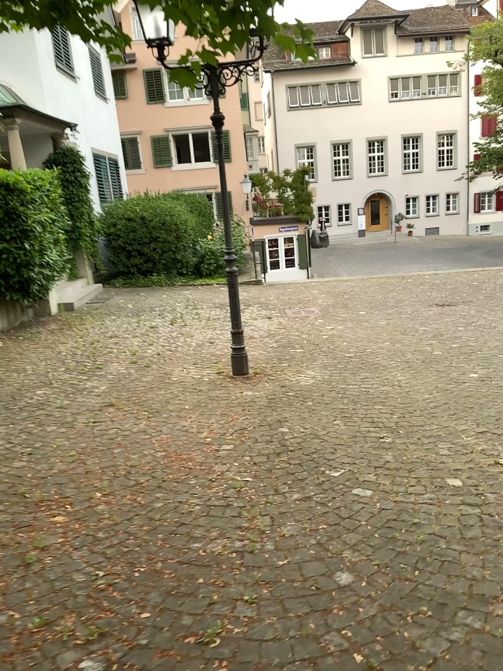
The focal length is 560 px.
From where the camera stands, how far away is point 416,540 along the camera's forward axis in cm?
262

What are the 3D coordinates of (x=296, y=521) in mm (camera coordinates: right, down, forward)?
(224, 966, 2871)

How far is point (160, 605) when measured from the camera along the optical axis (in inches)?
90.4

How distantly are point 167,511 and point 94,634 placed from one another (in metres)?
0.95

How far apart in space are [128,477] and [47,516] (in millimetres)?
571

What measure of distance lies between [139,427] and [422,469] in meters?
2.19

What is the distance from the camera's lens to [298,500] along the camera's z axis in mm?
3090

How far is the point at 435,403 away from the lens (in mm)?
4566

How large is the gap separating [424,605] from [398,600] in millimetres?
100

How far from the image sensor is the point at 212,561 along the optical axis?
2580mm

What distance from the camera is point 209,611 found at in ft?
7.36

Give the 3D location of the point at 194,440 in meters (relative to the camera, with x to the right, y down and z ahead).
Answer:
(-0.43, 0.78, 4.09)

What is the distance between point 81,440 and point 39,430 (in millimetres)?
516

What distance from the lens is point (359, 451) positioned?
3.72m

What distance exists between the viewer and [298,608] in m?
2.22

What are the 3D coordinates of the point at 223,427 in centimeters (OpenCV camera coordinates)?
(-23, 72, 432)

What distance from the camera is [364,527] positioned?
9.10ft
